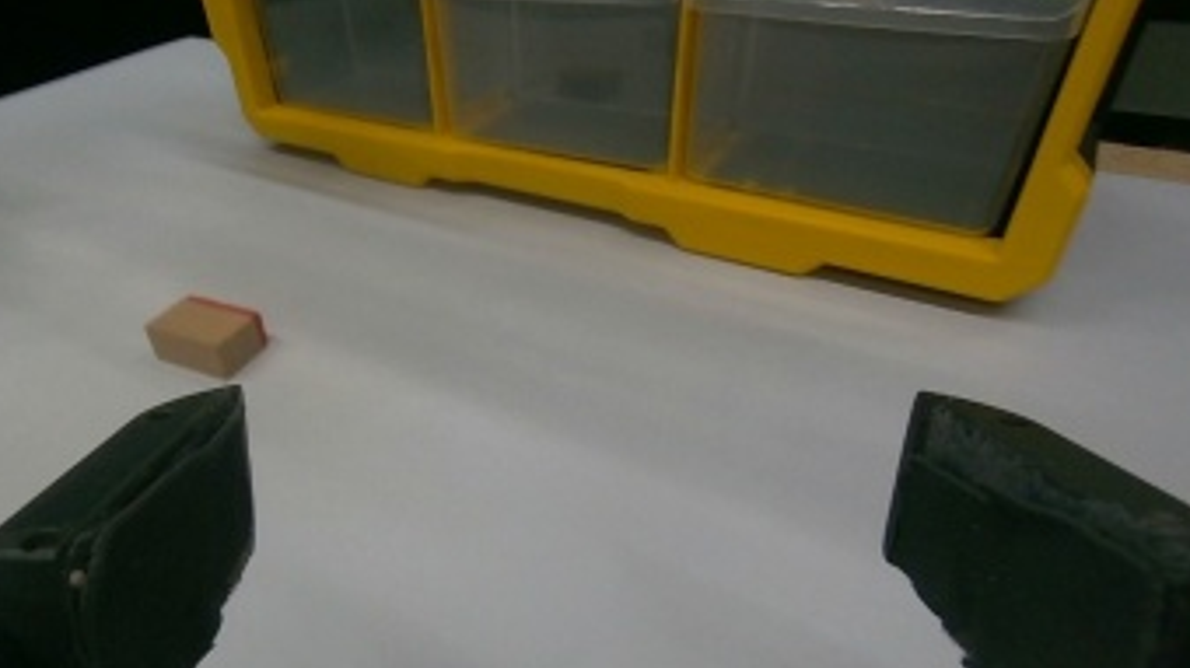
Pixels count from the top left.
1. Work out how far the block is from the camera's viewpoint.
26.7 cm
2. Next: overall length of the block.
4.2 cm
